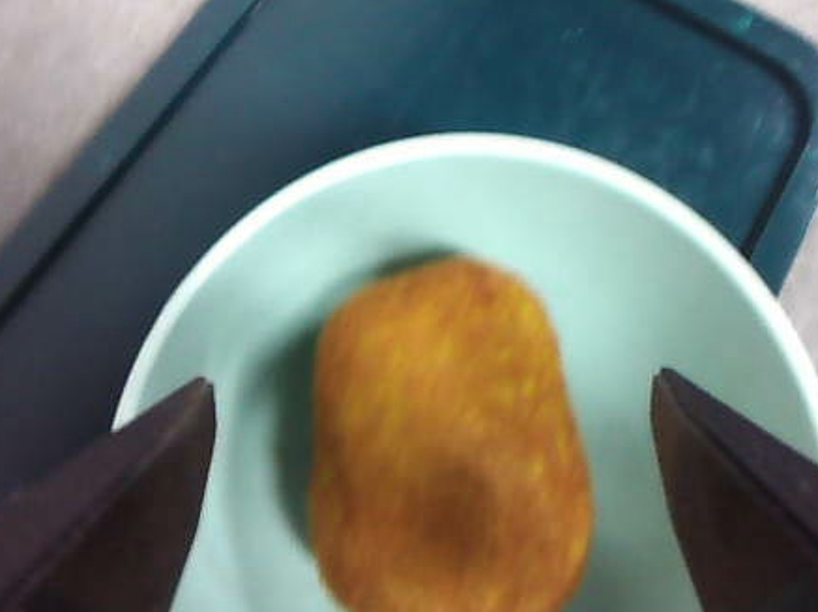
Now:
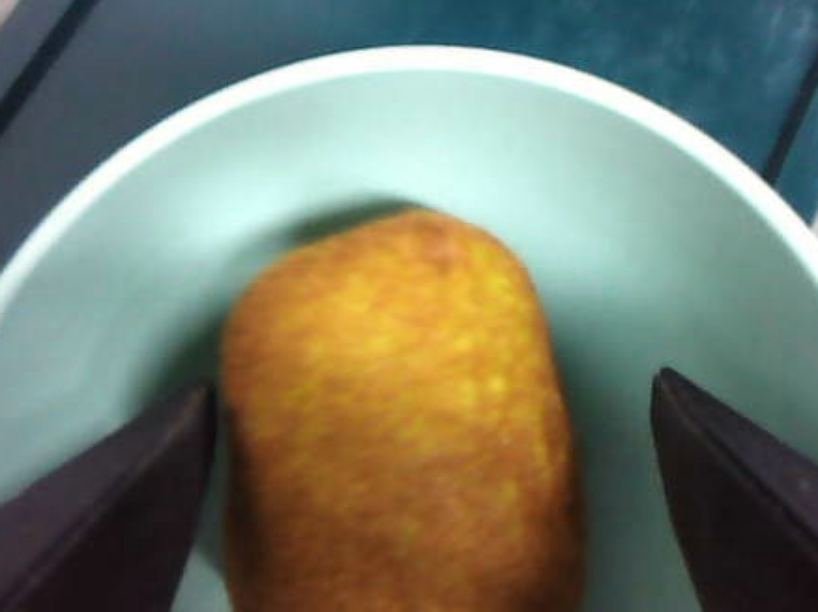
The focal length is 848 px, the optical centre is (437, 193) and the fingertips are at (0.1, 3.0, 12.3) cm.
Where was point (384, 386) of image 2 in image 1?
[446, 387]
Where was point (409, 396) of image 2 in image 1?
[464, 395]
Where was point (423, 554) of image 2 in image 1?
[475, 514]
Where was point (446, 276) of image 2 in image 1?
[490, 307]
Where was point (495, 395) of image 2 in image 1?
[528, 395]
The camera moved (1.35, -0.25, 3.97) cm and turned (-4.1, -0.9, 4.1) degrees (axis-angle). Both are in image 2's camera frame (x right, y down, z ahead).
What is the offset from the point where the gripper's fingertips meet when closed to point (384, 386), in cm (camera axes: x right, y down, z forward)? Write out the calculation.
Match in image 1: (446, 387)
Lens distortion: small
With the camera's turn undone = (446, 387) rotated by (4.1, 0.9, -4.1) degrees = (471, 323)
Shift in x = 471 − 384 = 87 px
Pixels from centre = 471 − 437 = 34 px
Depth = (focal length × move right − pixels from centre × move ahead) / shift = (848 × 1.35 − 34 × 3.97) / 87 = (1144.8 − 134.98) / 87 = 1009.82 / 87 = 11.6 cm
Right of the camera = (x − centre x) × depth / focal length = (384 − 437) × 11.6 / 848 = -0.7 cm
Down from the camera = (y − centre y) × depth / focal length = (386 − 193) × 11.6 / 848 = 2.6 cm
From the fingertips = (right, down, depth) − fingertips = (-0.7, 2.6, 11.6) − (0.1, 3.0, 12.3) = (-0.8, -0.4, -0.7) cm
Would closing now pinch that exact spot? yes
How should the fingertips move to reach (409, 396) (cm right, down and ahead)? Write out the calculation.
Match in image 1: (464, 395)
Lens distortion: small
With the camera's turn undone = (464, 395) rotated by (4.1, 0.9, -4.1) degrees = (489, 329)
Shift in x = 489 − 409 = 80 px
Pixels from centre = 489 − 437 = 52 px
Depth = (focal length × move right − pixels from centre × move ahead) / shift = (848 × 1.35 − 52 × 3.97) / 80 = (1144.8 − 206.44) / 80 = 938.36 / 80 = 11.7 cm
Right of the camera = (x − centre x) × depth / focal length = (409 − 437) × 11.7 / 848 = -0.4 cm
Down from the camera = (y − centre y) × depth / focal length = (396 − 193) × 11.7 / 848 = 2.8 cm
From the fingertips = (right, down, depth) − fingertips = (-0.4, 2.8, 11.7) − (0.1, 3.0, 12.3) = (-0.5, -0.2, -0.6) cm
Would closing now pinch that exact spot? yes
